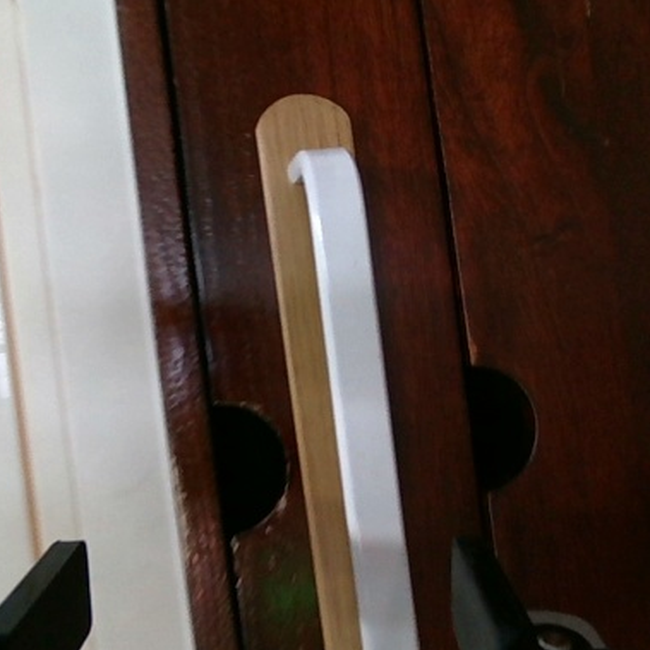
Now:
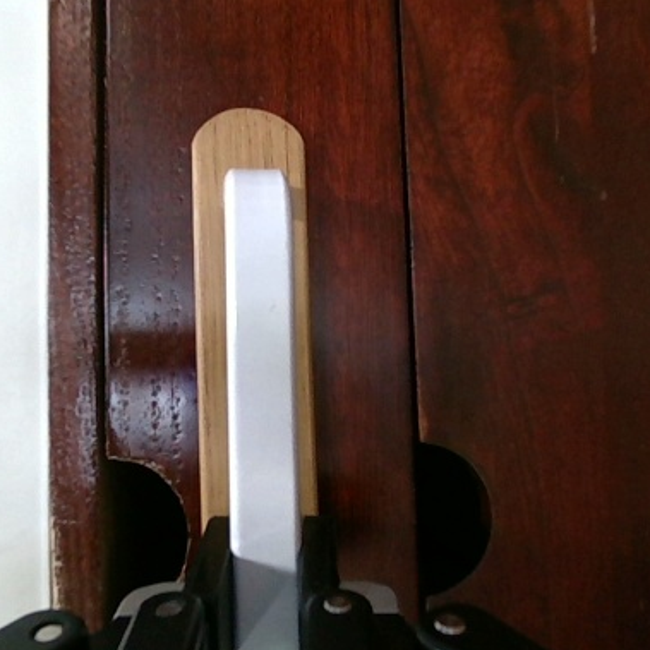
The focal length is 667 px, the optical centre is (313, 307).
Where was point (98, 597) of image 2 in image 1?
[217, 518]
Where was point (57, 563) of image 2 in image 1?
[182, 495]
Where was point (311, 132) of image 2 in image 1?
[354, 110]
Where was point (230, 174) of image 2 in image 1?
[302, 155]
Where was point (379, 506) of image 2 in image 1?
[442, 422]
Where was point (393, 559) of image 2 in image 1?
[457, 464]
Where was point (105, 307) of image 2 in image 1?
[197, 277]
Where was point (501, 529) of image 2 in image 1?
[543, 431]
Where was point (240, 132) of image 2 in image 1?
[297, 116]
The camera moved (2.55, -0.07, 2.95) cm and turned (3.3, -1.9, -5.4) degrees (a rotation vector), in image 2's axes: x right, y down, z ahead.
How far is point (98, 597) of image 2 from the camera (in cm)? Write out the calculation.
In image 1: (217, 518)
Lens distortion: small
Corrected for the turn = (217, 518) rotated by (-3.3, 1.9, 5.4) degrees = (216, 551)
Parallax in x = 216 - 98 = 118 px
Pixels from centre = 216 - 313 = -97 px
Depth = (focal length * move right - pixels from centre * move ahead) / parallax = (667 * 2.55 - (-97) * 2.95) / 118 = (1700.85 - (-286.15)) / 118 = 1987 / 118 = 16.8 cm
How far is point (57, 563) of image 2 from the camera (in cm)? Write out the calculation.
In image 1: (182, 495)
Lens distortion: small
Corrected for the turn = (182, 495) rotated by (-3.3, 1.9, 5.4) degrees = (184, 523)
Parallax in x = 184 - 57 = 127 px
Pixels from centre = 184 - 313 = -129 px
Depth = (focal length * move right - pixels from centre * move ahead) / parallax = (667 * 2.55 - (-129) * 2.95) / 127 = (1700.85 - (-380.55)) / 127 = 2081.4 / 127 = 16.4 cm
